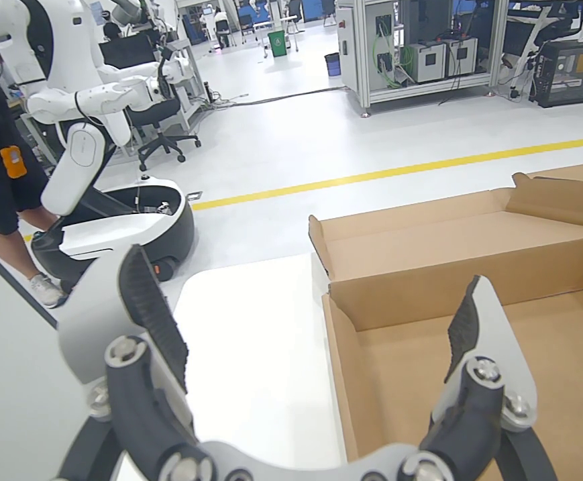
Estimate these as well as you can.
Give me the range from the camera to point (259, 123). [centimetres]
325.5 centimetres
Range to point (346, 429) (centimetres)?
21.1 centimetres
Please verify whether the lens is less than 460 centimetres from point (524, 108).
yes
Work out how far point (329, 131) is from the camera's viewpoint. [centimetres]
276.0 centimetres
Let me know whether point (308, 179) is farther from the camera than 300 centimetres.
no
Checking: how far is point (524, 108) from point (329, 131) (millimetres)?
1541 millimetres
